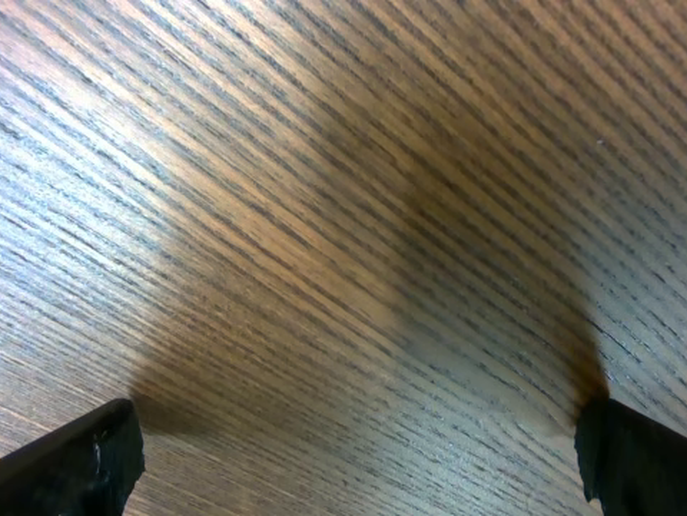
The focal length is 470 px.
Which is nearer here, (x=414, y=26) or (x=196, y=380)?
(x=414, y=26)

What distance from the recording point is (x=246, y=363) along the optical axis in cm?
9.6

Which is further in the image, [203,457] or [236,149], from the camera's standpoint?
[203,457]

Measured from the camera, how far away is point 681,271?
84mm

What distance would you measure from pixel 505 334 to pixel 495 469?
0.122 feet

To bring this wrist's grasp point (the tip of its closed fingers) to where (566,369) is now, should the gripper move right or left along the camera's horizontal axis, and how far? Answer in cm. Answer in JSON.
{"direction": "right", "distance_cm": 4.1}

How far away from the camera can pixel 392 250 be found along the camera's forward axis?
84 mm

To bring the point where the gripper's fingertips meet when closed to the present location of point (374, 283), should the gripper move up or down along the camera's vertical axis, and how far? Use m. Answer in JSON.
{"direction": "up", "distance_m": 0.029}

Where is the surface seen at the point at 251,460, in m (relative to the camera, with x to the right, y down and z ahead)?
(-0.021, 0.047, 0.108)

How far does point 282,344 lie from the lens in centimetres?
9.4

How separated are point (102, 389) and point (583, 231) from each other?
0.102 meters

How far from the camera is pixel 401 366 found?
94mm

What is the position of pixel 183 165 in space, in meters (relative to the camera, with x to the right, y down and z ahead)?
(-0.027, -0.016, 0.080)

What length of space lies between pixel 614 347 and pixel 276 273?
0.225 feet

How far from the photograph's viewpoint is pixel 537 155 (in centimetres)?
7.5

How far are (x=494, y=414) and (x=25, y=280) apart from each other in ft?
0.321

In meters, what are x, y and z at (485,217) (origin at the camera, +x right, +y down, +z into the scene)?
(0.025, -0.007, 0.080)

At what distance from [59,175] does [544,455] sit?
0.373ft

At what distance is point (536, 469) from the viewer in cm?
10.5

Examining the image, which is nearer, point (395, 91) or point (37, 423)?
point (395, 91)

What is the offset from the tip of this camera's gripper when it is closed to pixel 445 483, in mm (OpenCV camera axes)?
(20, 19, 13)

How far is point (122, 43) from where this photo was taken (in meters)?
0.072

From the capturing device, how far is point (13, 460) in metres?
0.070

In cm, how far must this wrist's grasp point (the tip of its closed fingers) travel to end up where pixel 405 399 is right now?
1.0

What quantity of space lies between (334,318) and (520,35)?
0.189 feet
